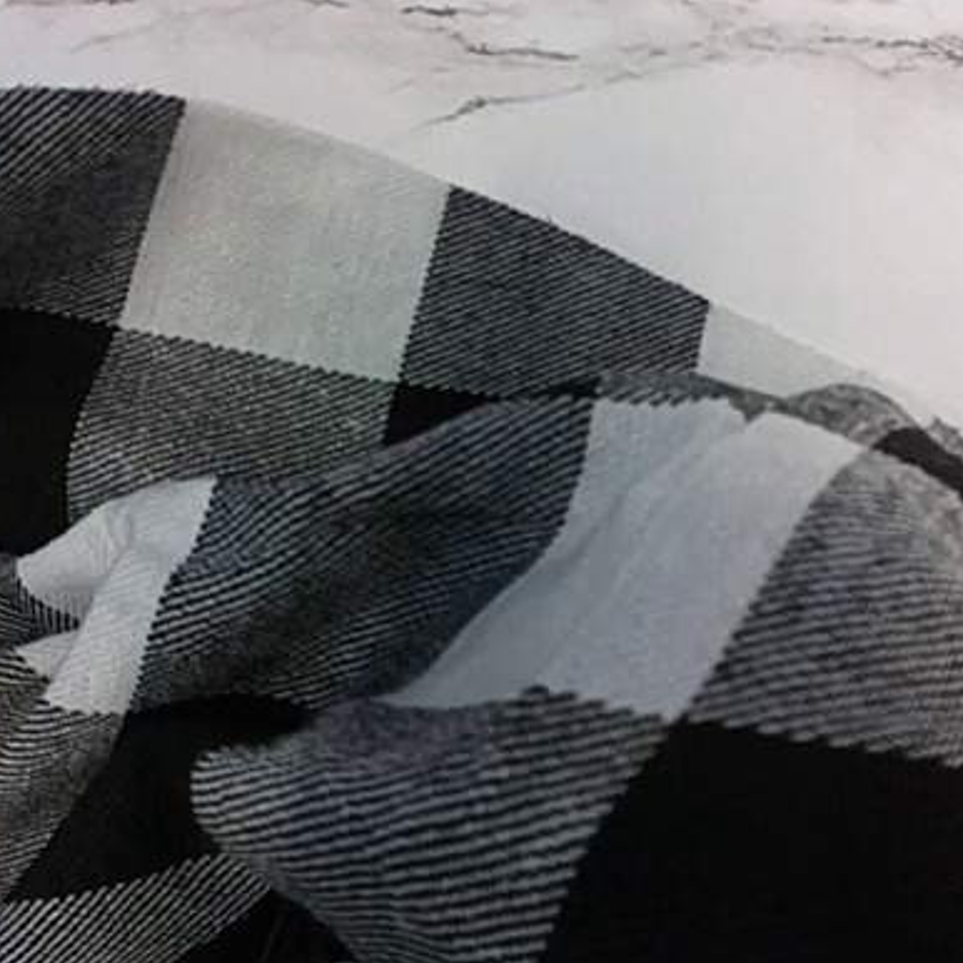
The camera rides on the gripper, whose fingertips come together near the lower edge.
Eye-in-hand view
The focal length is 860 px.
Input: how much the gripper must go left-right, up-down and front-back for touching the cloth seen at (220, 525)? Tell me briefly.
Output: 2.7cm left, 4.6cm up and 1.6cm forward, gripper frame.
